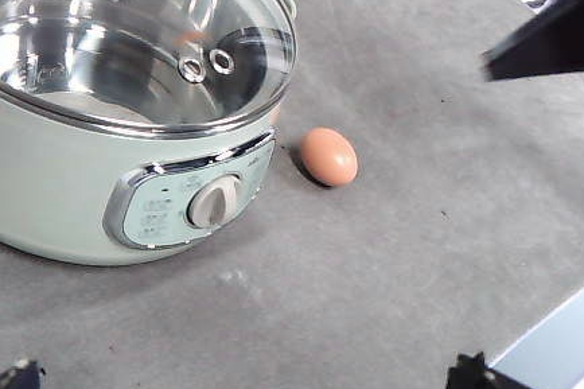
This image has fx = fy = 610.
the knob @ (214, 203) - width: 34 mm
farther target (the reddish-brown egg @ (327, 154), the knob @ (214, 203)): The reddish-brown egg
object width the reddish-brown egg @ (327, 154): 58 mm
